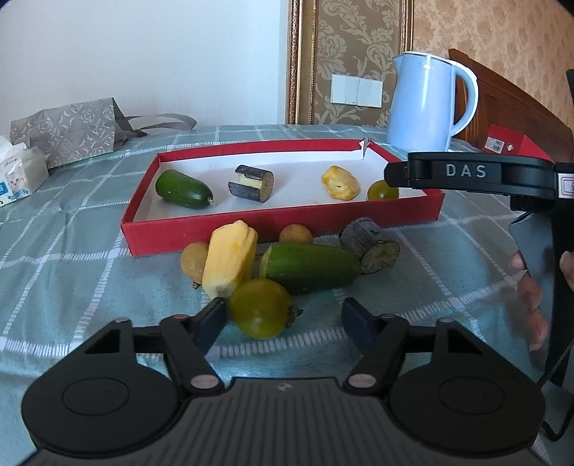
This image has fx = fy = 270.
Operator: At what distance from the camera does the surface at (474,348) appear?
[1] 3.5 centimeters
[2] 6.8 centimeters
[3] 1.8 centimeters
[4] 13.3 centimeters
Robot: [2]
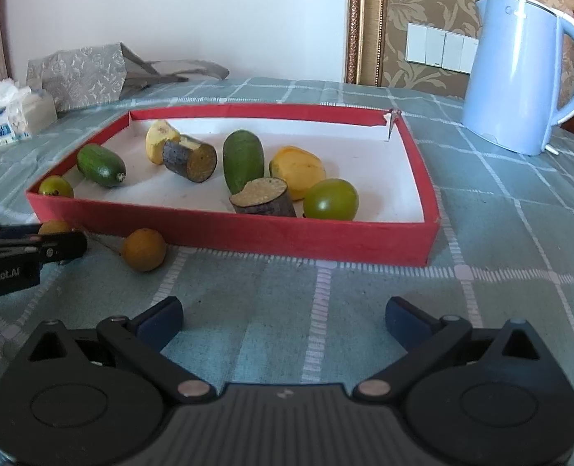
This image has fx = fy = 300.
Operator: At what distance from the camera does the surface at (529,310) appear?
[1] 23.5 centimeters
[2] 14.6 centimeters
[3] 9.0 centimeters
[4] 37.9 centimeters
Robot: [2]
